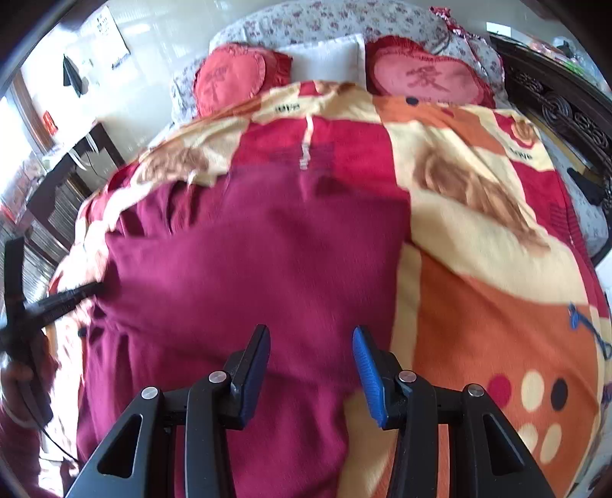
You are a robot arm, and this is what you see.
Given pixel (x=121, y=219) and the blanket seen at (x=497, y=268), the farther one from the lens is pixel (x=121, y=219).
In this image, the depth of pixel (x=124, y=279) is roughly 24.6 cm.
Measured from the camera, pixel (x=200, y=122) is 42.0 cm away.
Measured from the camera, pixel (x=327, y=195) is 20.0 cm away.
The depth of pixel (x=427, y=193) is 21.2 cm.
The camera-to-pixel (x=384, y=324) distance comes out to 16.1 cm.
